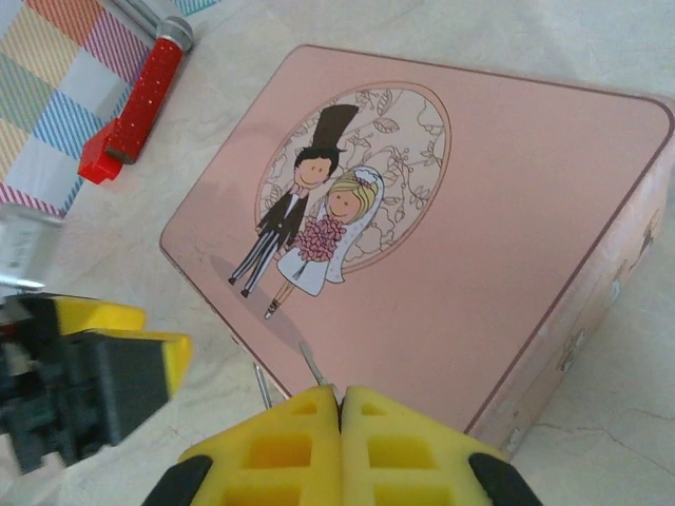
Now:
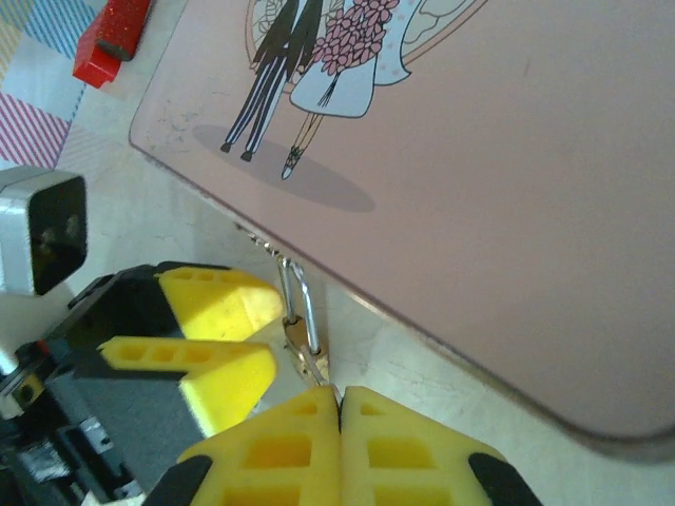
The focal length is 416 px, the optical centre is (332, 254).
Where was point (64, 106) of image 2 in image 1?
[58, 195]
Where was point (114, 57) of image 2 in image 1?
[117, 160]
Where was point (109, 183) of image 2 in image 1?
[108, 270]
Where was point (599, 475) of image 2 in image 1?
hidden
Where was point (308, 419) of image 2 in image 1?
on the gripper
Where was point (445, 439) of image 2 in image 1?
on the gripper
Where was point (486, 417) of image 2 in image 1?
hidden
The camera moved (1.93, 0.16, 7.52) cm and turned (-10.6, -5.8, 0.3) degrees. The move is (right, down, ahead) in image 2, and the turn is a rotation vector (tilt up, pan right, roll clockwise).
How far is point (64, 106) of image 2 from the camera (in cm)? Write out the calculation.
Match in image 1: (58, 195)
Lens distortion: small
Without the rotation = (58, 195) rotated by (10.6, 5.8, -0.3) degrees = (104, 121)
Disparity in x = 104 - 64 = 40 px
Pixels from centre = 104 - 332 = -228 px
Depth = (focal length * move right - pixels from centre * move ahead) / disparity = (416 * 1.93 - (-228) * 7.52) / 40 = (802.88 - (-1714.56)) / 40 = 2517.44 / 40 = 62.9 cm
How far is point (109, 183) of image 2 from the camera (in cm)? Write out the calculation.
Match in image 1: (108, 270)
Lens distortion: small
Without the rotation = (108, 270) rotated by (10.6, 5.8, -0.3) degrees = (158, 195)
Disparity in x = 158 - 109 = 49 px
Pixels from centre = 158 - 332 = -174 px
Depth = (focal length * move right - pixels from centre * move ahead) / disparity = (416 * 1.93 - (-174) * 7.52) / 49 = (802.88 - (-1308.48)) / 49 = 2111.36 / 49 = 43.1 cm
